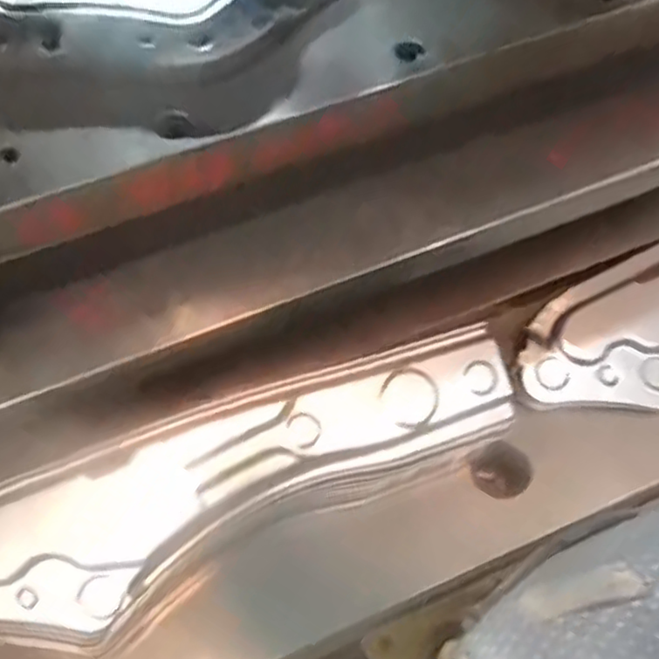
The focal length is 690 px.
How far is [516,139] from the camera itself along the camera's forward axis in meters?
0.54

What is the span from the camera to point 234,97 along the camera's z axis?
18.13 inches

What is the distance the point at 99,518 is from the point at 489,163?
14.73 inches

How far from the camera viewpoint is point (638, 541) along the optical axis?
0.27 m

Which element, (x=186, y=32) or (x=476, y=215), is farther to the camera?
(x=476, y=215)

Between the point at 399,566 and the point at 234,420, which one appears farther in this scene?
the point at 399,566

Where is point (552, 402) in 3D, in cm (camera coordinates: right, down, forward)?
(19.0, 6.7, 58.2)

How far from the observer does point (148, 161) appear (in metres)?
0.44

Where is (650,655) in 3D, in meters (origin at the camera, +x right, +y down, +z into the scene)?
(0.106, 0.108, 0.207)

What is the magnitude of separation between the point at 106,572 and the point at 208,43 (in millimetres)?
341

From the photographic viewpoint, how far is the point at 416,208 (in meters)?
0.53

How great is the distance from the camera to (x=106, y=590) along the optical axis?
453mm

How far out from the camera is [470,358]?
0.52 m

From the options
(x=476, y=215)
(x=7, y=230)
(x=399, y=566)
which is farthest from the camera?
(x=399, y=566)

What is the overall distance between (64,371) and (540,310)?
402 mm

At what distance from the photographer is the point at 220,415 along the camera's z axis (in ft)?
1.59

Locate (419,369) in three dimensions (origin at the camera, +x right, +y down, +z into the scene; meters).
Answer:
(0.067, 0.035, 0.513)

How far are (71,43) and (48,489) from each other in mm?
273

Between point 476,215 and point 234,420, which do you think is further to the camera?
point 476,215

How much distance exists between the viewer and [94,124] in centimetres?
45.2

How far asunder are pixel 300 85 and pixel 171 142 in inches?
3.41

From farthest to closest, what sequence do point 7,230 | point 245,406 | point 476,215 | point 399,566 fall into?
point 399,566 → point 476,215 → point 245,406 → point 7,230
